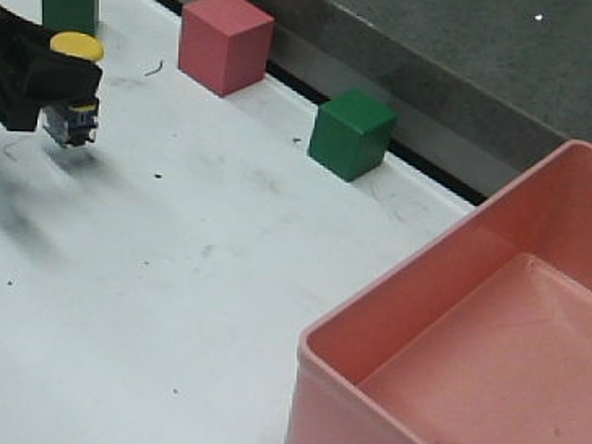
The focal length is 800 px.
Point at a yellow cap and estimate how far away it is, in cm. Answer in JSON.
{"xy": [73, 44], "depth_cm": 56.9}
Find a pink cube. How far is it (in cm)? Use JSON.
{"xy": [224, 33], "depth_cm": 68.7}
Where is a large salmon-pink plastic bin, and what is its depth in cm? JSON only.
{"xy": [560, 344], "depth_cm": 56.9}
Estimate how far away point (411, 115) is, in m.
0.68
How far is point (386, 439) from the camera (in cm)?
38.7
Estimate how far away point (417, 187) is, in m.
0.68
